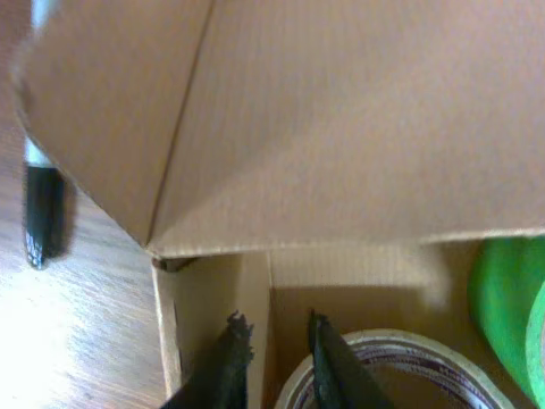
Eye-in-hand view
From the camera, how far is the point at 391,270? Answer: 17 centimeters
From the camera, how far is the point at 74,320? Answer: 19 centimeters
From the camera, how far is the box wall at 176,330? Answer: 8 centimeters
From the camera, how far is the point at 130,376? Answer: 19 centimeters
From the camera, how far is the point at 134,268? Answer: 19 centimeters
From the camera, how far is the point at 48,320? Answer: 20 centimeters
